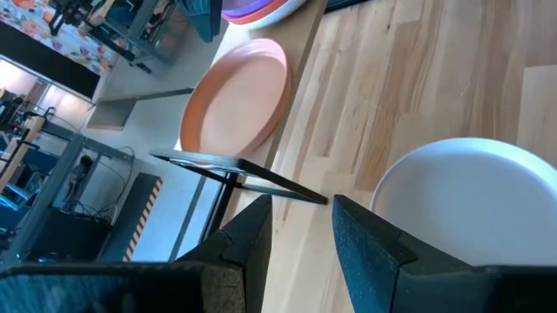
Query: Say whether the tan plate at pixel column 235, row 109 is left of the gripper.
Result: Yes
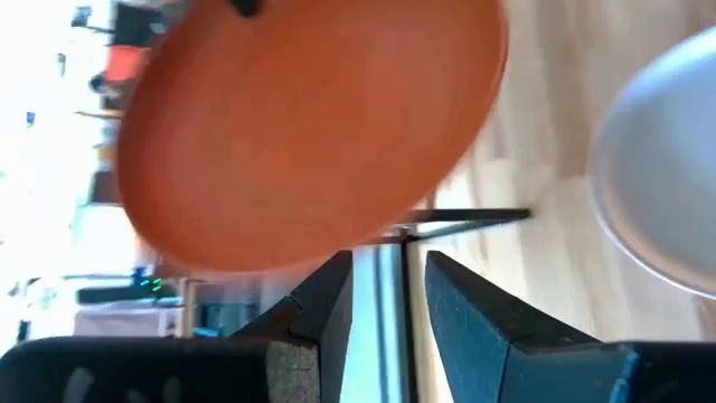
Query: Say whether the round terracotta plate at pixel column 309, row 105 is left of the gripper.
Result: Yes
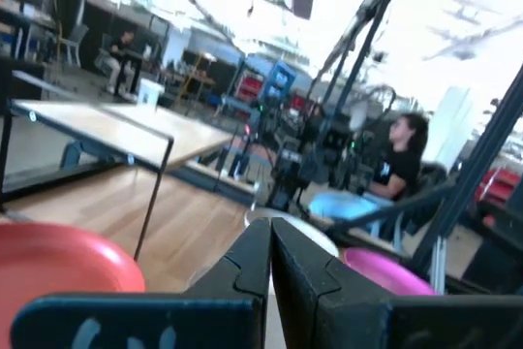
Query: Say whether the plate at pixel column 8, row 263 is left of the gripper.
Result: Yes
